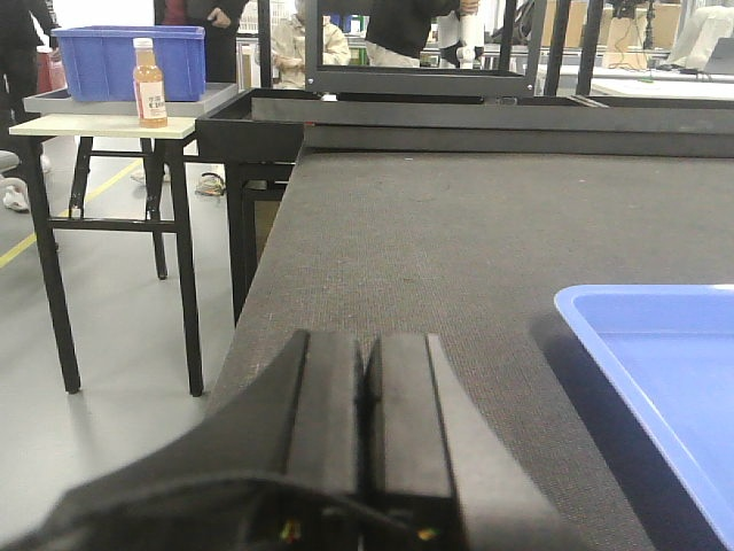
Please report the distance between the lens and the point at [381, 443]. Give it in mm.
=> 80
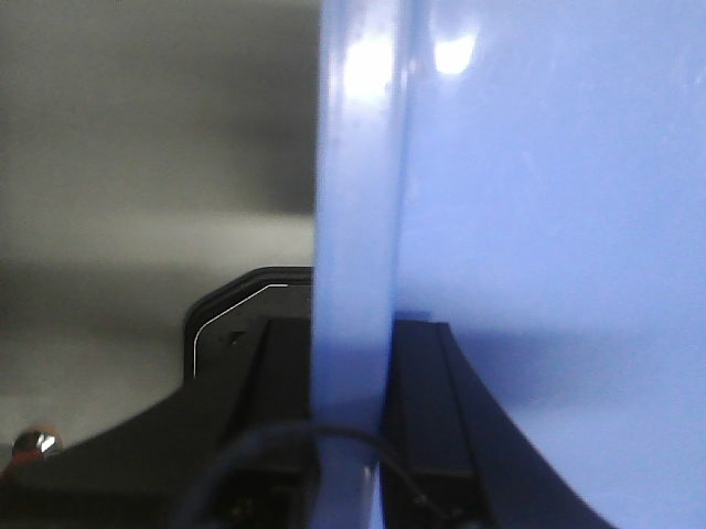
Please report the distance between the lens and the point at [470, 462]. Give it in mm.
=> 71
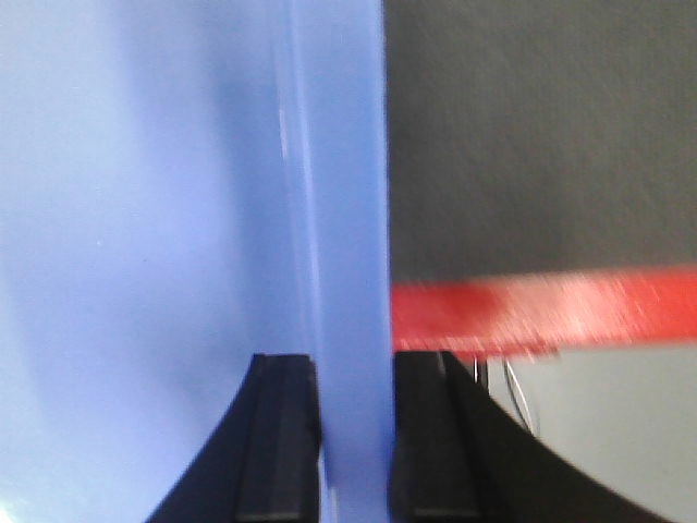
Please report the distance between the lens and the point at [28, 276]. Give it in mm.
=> 149
